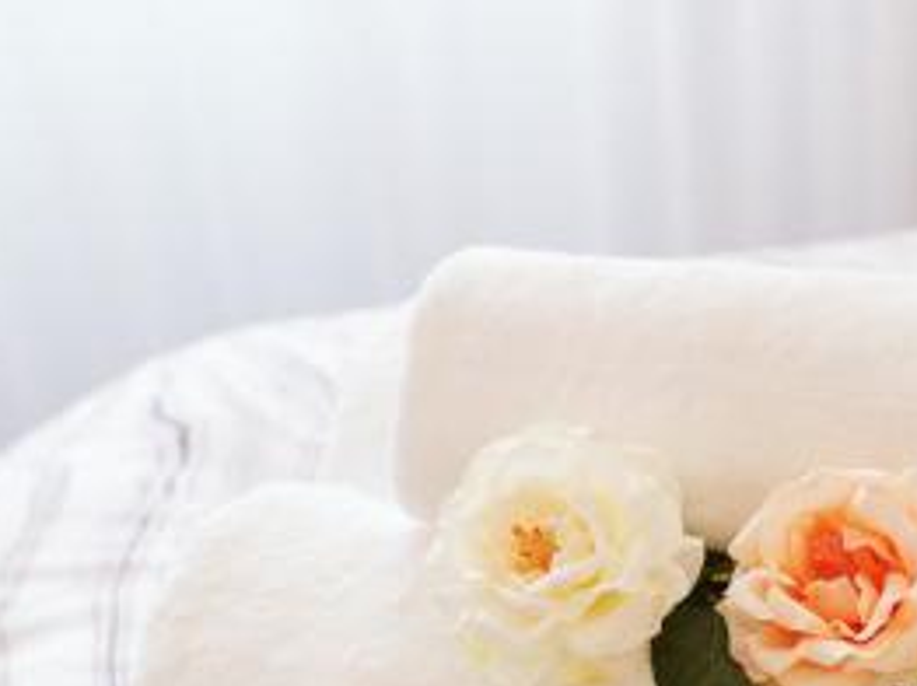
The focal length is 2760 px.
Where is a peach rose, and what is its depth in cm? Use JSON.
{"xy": [852, 586], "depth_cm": 80.9}
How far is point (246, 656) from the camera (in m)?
0.866
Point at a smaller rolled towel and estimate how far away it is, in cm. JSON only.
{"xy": [845, 397], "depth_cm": 83.4}
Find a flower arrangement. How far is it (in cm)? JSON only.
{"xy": [736, 610], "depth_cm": 82.4}
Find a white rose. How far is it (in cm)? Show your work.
Location: (561, 558)
Opposite edges: (463, 652), (659, 463)
Size in pixels = √((659 - 463)² + (652 - 463)²) = 272 px
True size ≈ 8.1 cm
Depth = focal length · true size / size in pixels = 2760 · 8.1 / 272 = 82.2 cm
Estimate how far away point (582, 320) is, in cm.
87.0
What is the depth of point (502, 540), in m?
0.824
